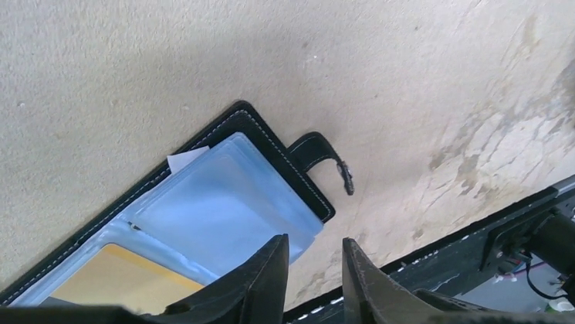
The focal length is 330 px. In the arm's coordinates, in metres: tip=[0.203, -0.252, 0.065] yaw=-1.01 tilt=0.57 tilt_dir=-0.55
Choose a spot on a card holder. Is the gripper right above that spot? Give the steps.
Card holder: at (244, 195)
Where the gripper would land: (274, 190)
Error right in the image ≈ -0.017 m
Error up in the image ≈ 0.001 m
Image right, in the arm's axes = (cos(yaw), sin(yaw)) = (cos(-1.01), sin(-1.01)) = (0.532, -0.847)
Image up, in the arm's axes = (-sin(yaw), cos(yaw)) = (0.847, 0.532)
Move = error right · image right + error up · image up = -0.017 · (0.532, -0.847) + 0.001 · (0.847, 0.532) = (-0.008, 0.015) m
Goal = tip + move = (0.203, -0.252) + (-0.008, 0.015) = (0.195, -0.237) m
Distance to move = √((-0.008)² + 0.015²) = 0.017 m
Lined up (within 0.02 m)? 0.017 < 0.02, so yes
